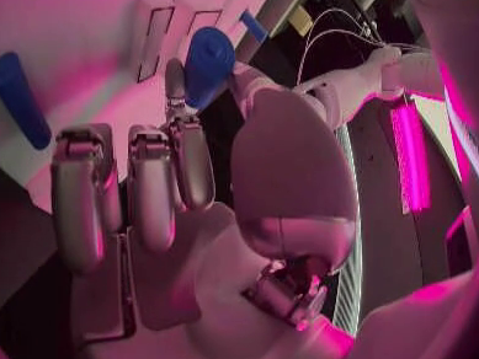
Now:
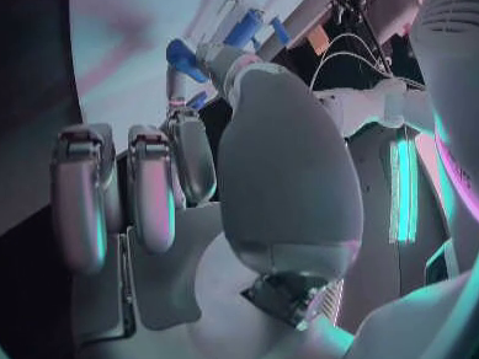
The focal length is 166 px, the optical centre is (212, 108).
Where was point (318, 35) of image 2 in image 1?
[299, 16]
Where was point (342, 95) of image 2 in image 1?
[334, 79]
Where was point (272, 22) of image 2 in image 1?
[242, 19]
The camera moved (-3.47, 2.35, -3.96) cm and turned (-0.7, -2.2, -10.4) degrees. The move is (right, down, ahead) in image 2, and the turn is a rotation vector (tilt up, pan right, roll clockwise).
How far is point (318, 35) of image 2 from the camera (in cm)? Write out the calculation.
In image 1: (299, 16)
Lens distortion: too large to triangulate
Estimated depth: about 164.5 cm
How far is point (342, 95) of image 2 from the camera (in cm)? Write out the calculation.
In image 1: (334, 79)
Lens distortion: too large to triangulate
Estimated depth: about 35.1 cm
